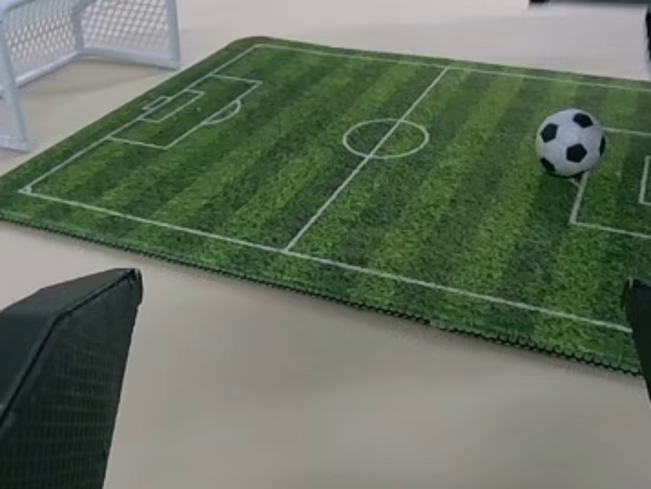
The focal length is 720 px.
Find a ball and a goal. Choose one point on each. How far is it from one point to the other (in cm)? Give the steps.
Ball: pixel (569, 143), depth ≈ 24.2 cm
Goal: pixel (50, 42), depth ≈ 37.8 cm
Gap in the image plane ≈ 24.1 cm
Depth gap = 37.8 − 24.2 = 13.6 cm
Straight-line distance = √(gap in the image plane² + depth gap²) = √(24.1² + 13.6²) = 27.7 cm
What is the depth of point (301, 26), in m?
0.406
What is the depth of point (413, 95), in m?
0.316
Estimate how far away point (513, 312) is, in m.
0.187
